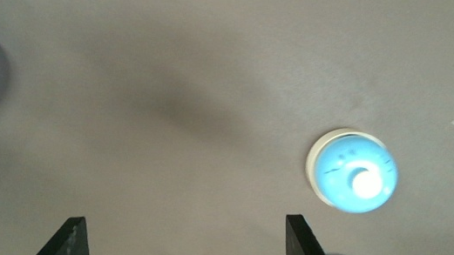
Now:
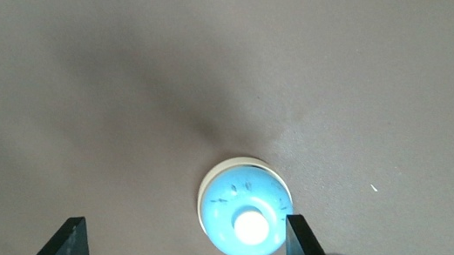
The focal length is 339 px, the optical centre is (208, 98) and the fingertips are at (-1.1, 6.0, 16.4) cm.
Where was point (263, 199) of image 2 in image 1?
[367, 160]
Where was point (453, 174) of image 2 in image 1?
out of view
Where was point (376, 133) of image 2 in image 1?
[444, 77]
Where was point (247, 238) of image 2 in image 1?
[365, 194]
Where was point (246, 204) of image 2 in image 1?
[356, 167]
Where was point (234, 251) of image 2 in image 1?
[356, 207]
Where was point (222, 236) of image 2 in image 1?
[342, 196]
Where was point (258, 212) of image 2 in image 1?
[368, 171]
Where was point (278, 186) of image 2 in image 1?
[376, 146]
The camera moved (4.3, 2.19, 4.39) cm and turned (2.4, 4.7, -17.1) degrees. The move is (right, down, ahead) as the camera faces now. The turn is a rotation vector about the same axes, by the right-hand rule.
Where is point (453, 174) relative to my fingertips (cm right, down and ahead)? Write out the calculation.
In image 1: out of view, so can't triangulate
Depth: about 23.3 cm
Right of the camera: about 17.1 cm
Down from the camera: about 5.3 cm
From the fingertips = (right, down, depth) - fingertips = (17.1, 5.3, 23.3) - (-1.1, 6.0, 16.4) = (18.2, -0.7, 6.9) cm
Is that point where the fingertips would close? no
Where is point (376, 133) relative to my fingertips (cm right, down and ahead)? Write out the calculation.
In image 1: (444, 77)
Lens distortion: small, but the point shifts too little to triangulate reliably
Depth: about 23.3 cm
Right of the camera = (x - centre x) * depth / focal length = (376 - 208) * 23.3 / 339 = 11.5 cm
Down from the camera = (y - centre y) * depth / focal length = (133 - 98) * 23.3 / 339 = 2.4 cm
From the fingertips = (right, down, depth) - fingertips = (11.5, 2.4, 23.3) - (-1.1, 6.0, 16.4) = (12.6, -3.6, 6.9) cm
Is that point where the fingertips would close? no
